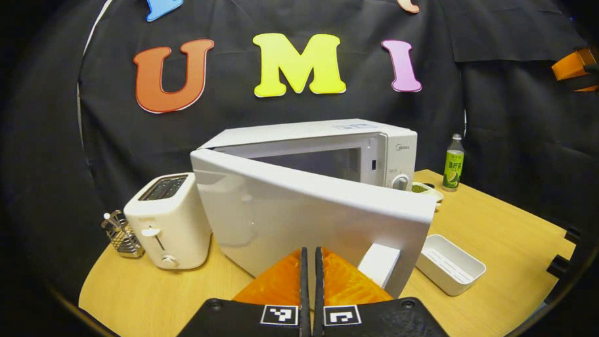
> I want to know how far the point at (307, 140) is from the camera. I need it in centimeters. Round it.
34
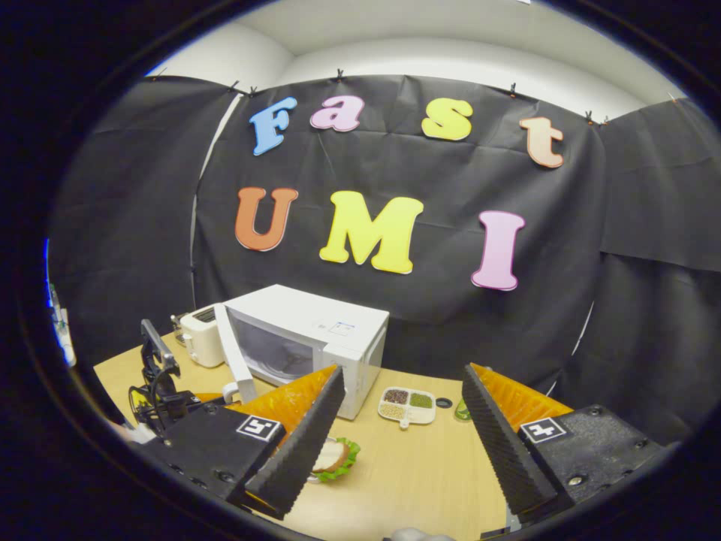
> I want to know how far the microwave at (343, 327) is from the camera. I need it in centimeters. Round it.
58
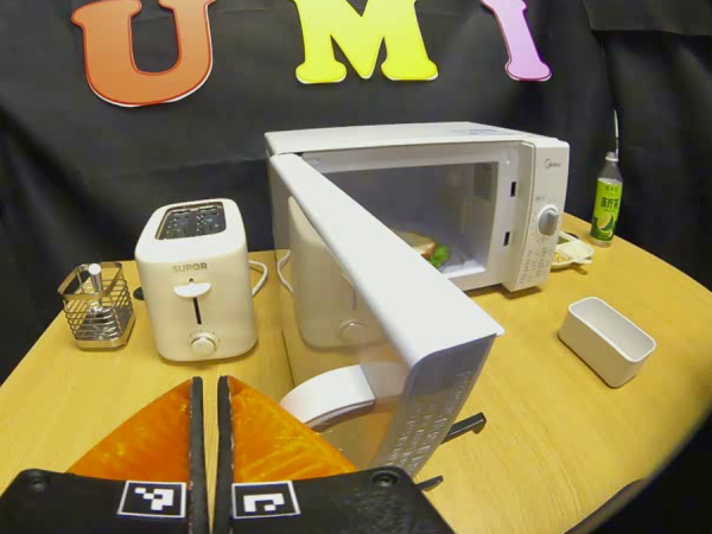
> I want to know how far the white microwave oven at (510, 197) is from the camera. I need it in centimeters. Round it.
48
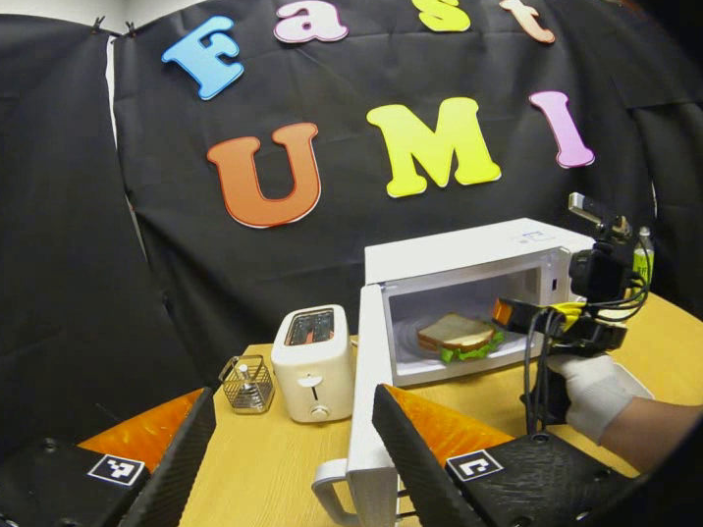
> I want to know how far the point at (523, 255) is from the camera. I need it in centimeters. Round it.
43
